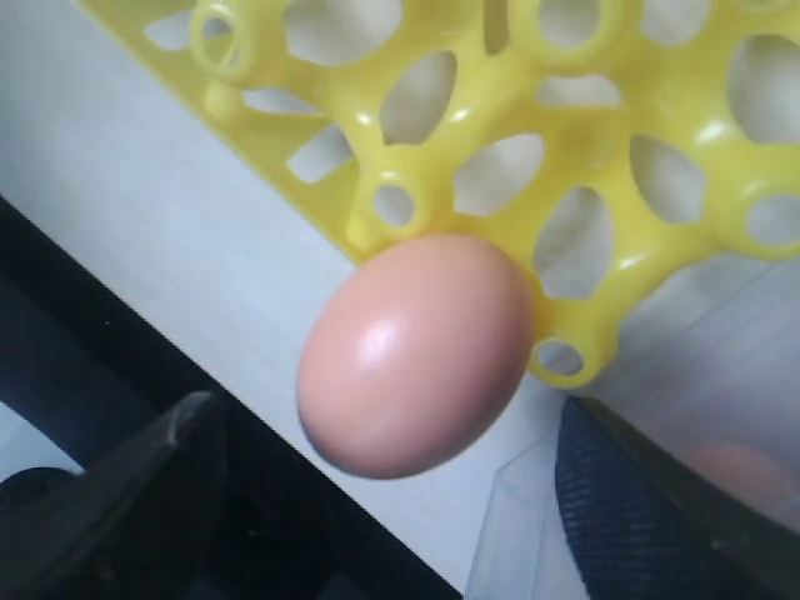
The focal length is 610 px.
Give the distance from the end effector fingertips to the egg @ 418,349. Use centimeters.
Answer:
About 3 centimeters.
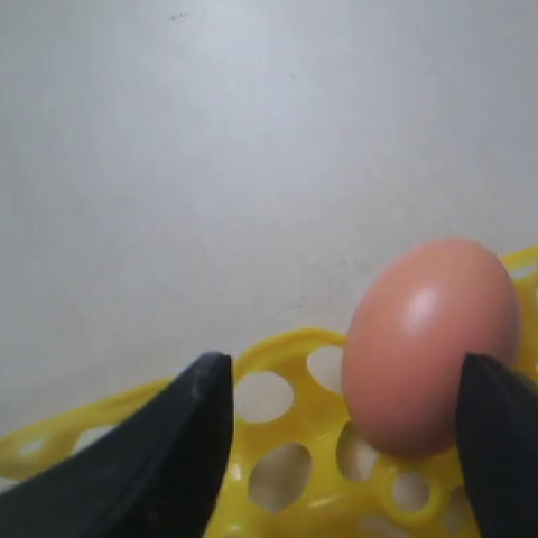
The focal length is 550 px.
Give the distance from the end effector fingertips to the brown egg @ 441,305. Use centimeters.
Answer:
About 3 centimeters.
